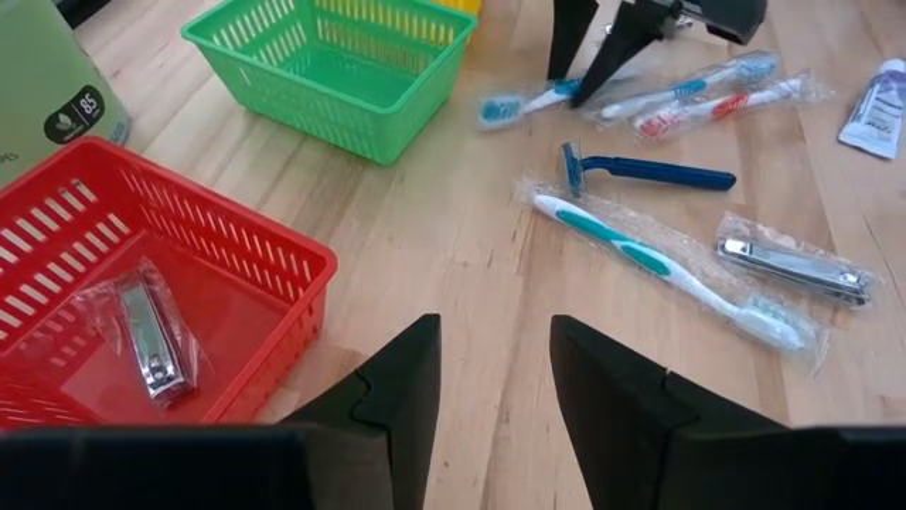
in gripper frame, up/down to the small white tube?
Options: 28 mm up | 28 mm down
28 mm up

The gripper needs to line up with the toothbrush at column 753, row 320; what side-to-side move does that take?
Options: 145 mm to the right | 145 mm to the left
145 mm to the right

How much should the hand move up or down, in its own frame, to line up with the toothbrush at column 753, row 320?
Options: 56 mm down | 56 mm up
56 mm down

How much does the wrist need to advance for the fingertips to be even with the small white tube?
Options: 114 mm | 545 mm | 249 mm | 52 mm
249 mm

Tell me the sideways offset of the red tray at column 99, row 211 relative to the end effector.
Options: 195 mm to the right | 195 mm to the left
195 mm to the left

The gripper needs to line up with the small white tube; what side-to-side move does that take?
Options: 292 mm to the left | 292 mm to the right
292 mm to the right

